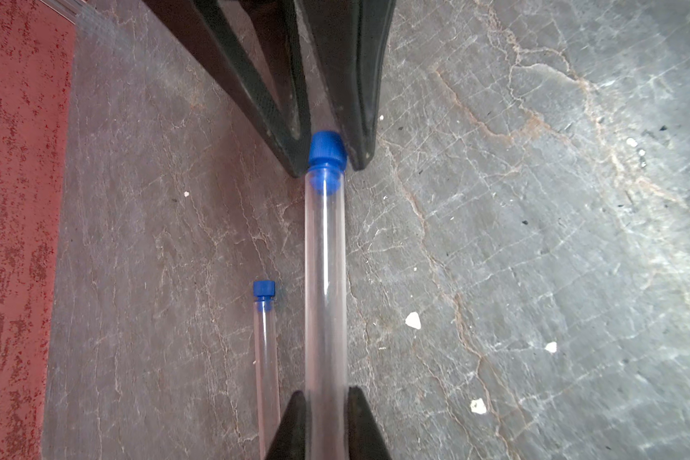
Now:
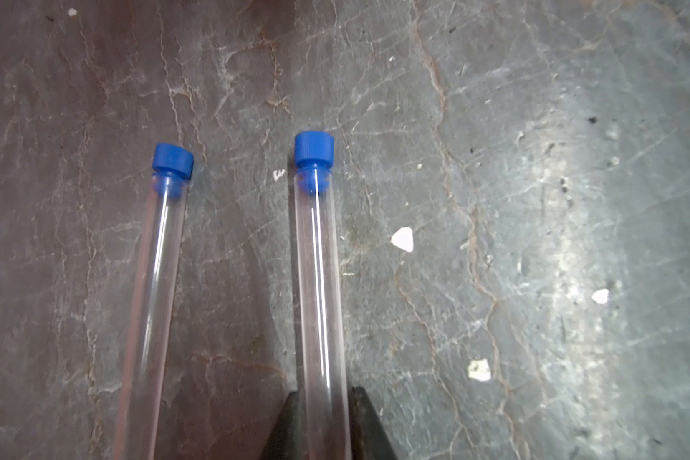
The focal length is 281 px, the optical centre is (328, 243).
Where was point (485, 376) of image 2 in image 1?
[482, 410]
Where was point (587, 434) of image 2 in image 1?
[558, 445]
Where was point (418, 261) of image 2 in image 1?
[425, 335]
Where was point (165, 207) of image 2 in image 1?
[263, 316]
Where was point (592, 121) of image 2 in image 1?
[525, 223]
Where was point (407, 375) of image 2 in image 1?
[431, 414]
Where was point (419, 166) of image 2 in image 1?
[415, 269]
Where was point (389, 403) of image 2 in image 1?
[423, 434]
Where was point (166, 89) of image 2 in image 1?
[250, 237]
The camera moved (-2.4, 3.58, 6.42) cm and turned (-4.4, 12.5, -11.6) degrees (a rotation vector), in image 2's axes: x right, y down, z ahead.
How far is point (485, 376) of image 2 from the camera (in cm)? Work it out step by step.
In image 1: (482, 410)
Lens distortion: small, but non-square pixels can throw off triangulation
Depth by eye ≈ 9.4 cm
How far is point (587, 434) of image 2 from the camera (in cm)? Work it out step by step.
In image 1: (558, 445)
Lens distortion: small, but non-square pixels can throw off triangulation
Depth by eye ≈ 8.5 cm
